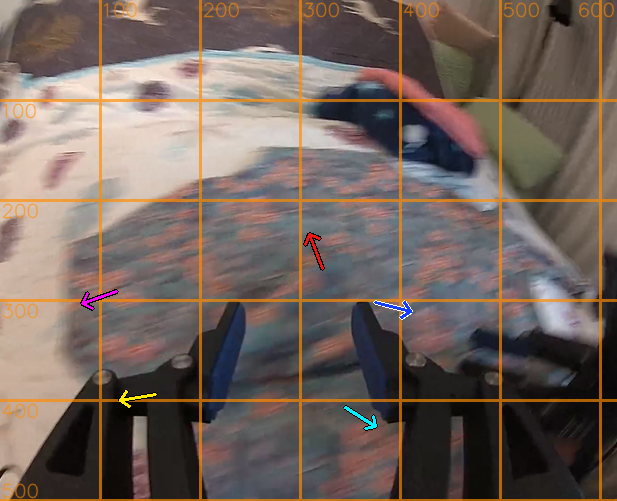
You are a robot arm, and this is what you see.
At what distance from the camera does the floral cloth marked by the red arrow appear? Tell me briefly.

Somewhere near 27.3 cm.

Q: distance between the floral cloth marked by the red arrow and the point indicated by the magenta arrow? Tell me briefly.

roughly 23.0 cm

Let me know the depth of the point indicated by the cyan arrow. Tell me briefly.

14.7 cm from the camera.

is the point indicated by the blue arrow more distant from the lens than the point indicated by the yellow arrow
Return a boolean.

true

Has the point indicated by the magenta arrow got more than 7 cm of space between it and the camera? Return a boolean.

true

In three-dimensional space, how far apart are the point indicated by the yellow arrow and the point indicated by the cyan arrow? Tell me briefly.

Around 14.5 cm.

